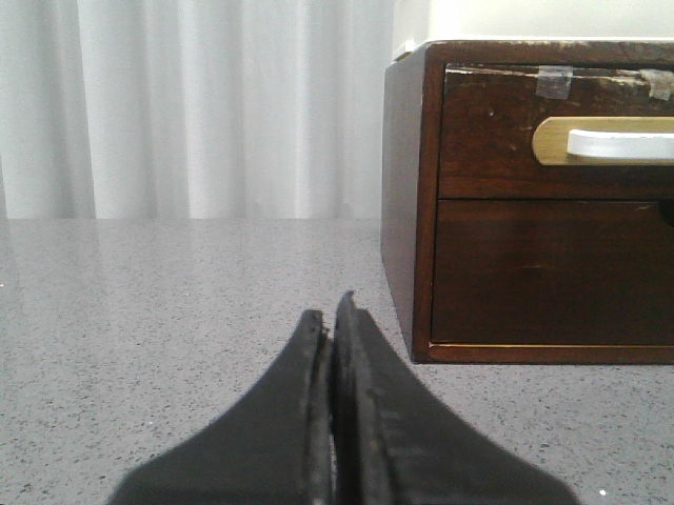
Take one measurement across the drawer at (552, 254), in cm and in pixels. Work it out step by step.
Real size ≈ 9.8 cm
Endpoints: (552, 201), (552, 344)
Size in the image = 344 − 201 = 143 px
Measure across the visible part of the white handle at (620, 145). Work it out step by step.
Real size ≈ 1.4 cm
Endpoints: (620, 158), (621, 133)
Size in the image = √((621 − 620)² + (158 − 133)²) = 25 px
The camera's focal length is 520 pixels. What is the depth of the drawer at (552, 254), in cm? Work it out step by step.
Distance from the camera = focal length × real size ÷ size in the image = 520 × 9.8 ÷ 143 = 35.6 cm
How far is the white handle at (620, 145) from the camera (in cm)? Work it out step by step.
Distance from the camera = focal length × real size ÷ size in the image = 520 × 1.4 ÷ 25 = 29.1 cm
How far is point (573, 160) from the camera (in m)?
0.315
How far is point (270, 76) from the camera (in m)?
0.718
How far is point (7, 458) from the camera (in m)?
0.263
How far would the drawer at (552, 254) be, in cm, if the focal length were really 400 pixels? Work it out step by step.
Distance from the camera = focal length × real size ÷ size in the image = 400 × 9.8 ÷ 143 = 27.4 cm
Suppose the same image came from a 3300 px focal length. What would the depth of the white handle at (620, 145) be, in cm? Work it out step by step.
Distance from the camera = focal length × real size ÷ size in the image = 3300 × 1.4 ÷ 25 = 184.8 cm
